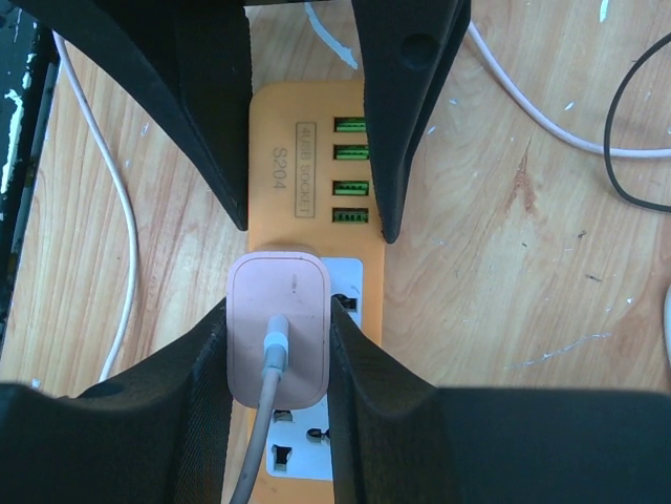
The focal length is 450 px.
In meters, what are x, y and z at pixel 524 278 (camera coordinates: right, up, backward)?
(0.077, -0.011, -0.192)

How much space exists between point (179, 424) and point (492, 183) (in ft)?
0.505

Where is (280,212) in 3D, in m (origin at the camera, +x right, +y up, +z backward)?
(-0.020, 0.014, -0.158)

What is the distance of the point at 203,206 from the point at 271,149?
50 mm

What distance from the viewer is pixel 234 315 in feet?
0.383

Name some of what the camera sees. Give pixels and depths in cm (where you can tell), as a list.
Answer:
- pink plug [277,305]: 11.7 cm
- black cable [632,198]

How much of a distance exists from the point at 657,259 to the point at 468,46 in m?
0.115

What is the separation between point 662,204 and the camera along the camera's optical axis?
0.621 feet

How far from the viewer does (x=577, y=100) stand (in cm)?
18.5

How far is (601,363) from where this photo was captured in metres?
0.195

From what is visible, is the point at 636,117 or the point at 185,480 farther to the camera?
the point at 636,117

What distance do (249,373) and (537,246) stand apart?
132mm

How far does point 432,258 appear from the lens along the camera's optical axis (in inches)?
7.53

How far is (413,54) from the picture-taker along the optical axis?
0.307 feet

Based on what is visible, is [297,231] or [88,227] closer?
[297,231]

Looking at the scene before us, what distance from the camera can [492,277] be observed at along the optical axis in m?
0.192

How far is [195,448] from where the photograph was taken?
0.301ft

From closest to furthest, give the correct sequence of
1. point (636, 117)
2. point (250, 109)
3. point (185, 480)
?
point (185, 480)
point (250, 109)
point (636, 117)
